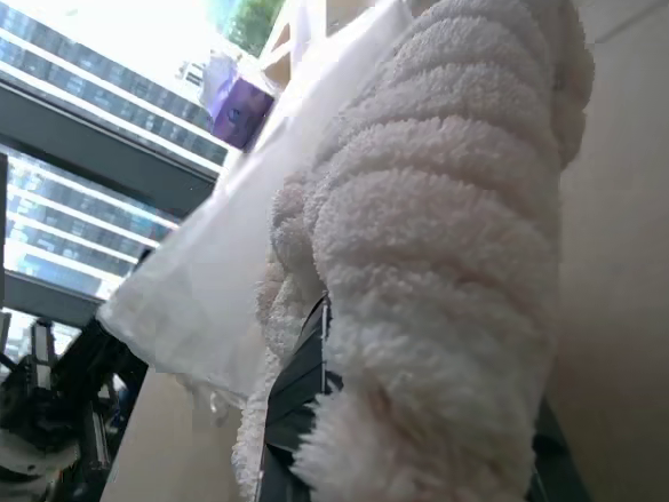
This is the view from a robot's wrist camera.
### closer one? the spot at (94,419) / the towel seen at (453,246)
towel seen at (453,246)

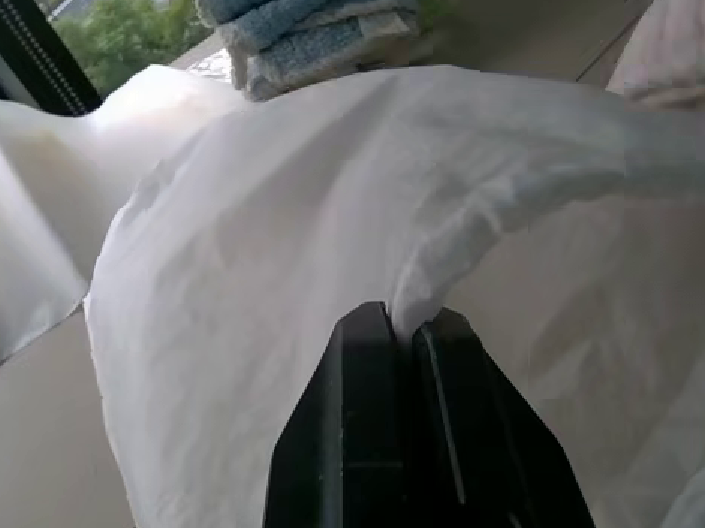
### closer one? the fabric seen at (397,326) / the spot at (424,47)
fabric seen at (397,326)

